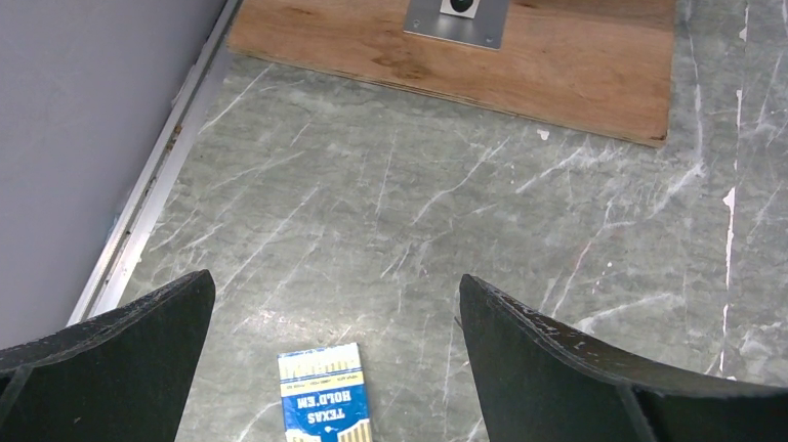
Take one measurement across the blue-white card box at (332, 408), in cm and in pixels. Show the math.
Actual span: about 6.6 cm
Edges: (283, 415), (368, 404)
Apparent span = sqrt((368 - 283)^2 + (415 - 404)^2) = 86 px
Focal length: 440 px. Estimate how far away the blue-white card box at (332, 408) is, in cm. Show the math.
Distance from the camera = focal length * actual span / apparent span = 440 * 6.6 / 86 = 33.8 cm
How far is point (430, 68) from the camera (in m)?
0.438
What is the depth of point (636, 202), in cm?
40.6
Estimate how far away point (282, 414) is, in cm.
35.7
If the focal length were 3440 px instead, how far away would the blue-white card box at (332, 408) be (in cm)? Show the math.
Distance from the camera = focal length * actual span / apparent span = 3440 * 6.6 / 86 = 264.0 cm
